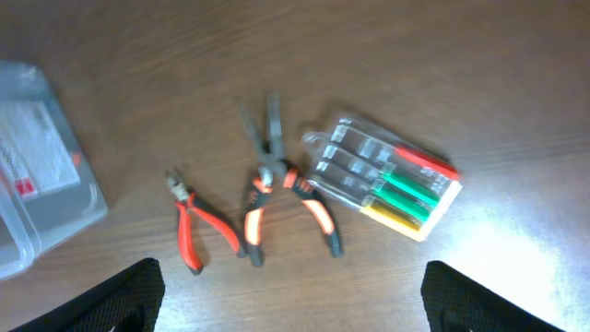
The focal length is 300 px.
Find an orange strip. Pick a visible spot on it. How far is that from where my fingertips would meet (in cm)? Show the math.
Where the fingertips would meet: at (291, 274), depth ~ 9.5 cm
Orange strip: at (314, 206), depth ~ 27.2 cm
Ahead = object depth - fingertip depth = 27.2 - 9.5 = 17.7 cm
Right of the fingertips ~ 2.1 cm
Down from the fingertips ~ 0.3 cm
Distance = sqrt(ahead**2 + right**2 + down**2) = sqrt(17.7**2 + 2.1**2 + 0.3**2) = 17.8 cm
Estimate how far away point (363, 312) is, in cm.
30.3
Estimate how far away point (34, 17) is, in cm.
29.0
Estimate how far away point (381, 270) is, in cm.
29.0
